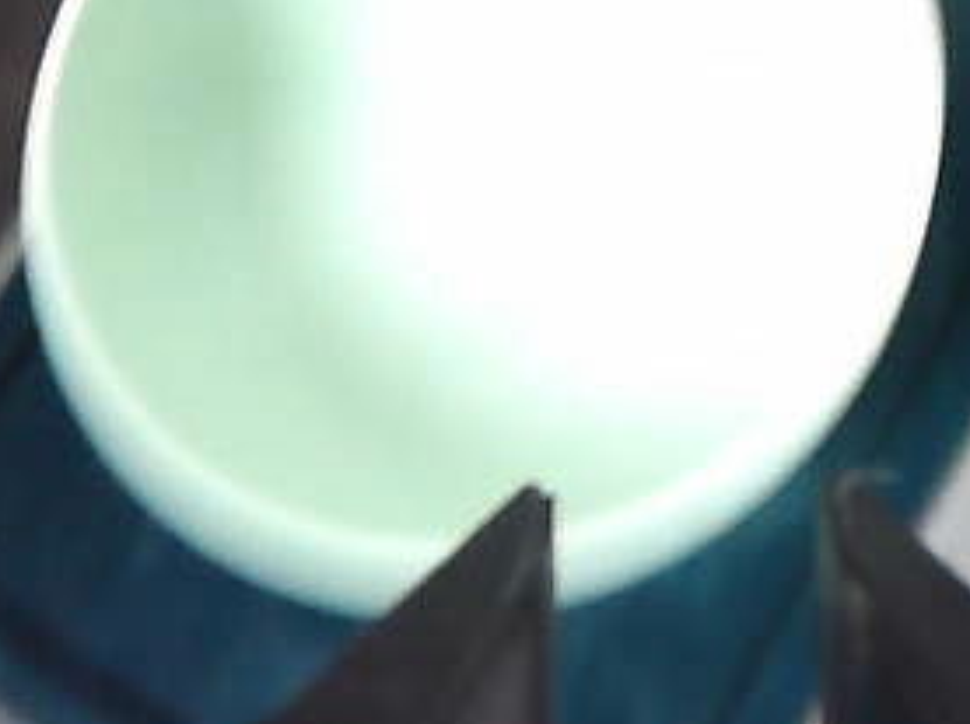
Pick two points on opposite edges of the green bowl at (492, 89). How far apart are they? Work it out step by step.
Real size ≈ 13.2 cm
Edge pixels: (26, 166), (939, 118)
Size in the image = sqrt((939 - 26)^2 + (166 - 118)^2) = 914 px
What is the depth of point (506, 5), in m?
0.269
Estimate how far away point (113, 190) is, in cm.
24.1
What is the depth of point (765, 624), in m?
0.257
